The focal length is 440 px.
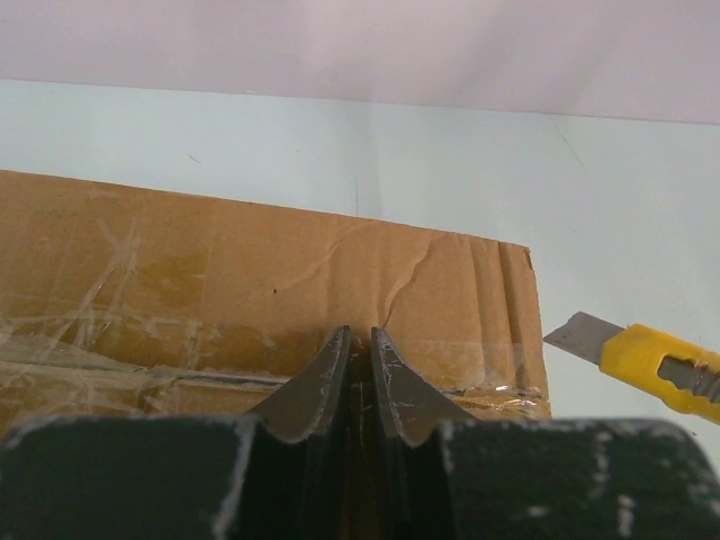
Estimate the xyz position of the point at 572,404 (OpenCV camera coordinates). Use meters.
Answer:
(0.182, 0.114, 0.381)

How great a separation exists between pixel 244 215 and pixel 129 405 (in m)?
0.07

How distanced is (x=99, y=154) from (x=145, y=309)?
31.7 centimetres

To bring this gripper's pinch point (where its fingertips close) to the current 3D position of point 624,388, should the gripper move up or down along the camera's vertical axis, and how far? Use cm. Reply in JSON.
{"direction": "down", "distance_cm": 8.7}

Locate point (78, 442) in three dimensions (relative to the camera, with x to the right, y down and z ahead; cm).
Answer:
(-2.2, 1.3, 3.3)

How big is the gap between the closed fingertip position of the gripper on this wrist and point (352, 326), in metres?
0.004

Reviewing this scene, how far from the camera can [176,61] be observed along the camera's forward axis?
39.0 cm

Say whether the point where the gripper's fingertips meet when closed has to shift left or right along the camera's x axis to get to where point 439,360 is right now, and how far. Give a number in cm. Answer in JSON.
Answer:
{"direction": "right", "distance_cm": 2.7}

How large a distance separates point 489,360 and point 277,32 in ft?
1.14

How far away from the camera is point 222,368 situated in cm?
13.3

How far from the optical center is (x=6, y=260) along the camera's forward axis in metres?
0.14

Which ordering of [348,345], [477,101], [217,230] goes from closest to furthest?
[348,345] → [217,230] → [477,101]

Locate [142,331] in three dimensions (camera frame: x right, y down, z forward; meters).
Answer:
(-0.068, 0.018, 0.134)

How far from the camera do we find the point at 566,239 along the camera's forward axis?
1.461 ft

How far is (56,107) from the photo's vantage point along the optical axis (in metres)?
0.39

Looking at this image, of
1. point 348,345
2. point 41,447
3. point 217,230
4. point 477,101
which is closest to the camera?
point 41,447

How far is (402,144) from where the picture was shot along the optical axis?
45.2cm

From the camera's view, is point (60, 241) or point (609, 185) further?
point (609, 185)

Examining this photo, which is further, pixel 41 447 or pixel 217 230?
pixel 217 230

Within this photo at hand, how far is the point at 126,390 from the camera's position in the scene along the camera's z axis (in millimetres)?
124

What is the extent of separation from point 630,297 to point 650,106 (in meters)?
0.25

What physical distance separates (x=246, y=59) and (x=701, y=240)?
20.11 inches

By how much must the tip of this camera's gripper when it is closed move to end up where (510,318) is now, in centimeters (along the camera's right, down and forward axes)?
(5.5, -0.1, 1.0)

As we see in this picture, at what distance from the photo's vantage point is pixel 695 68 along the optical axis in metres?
0.47

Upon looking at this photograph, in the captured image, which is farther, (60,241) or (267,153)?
(267,153)

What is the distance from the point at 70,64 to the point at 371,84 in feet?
0.90

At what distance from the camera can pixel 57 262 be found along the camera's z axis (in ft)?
0.46
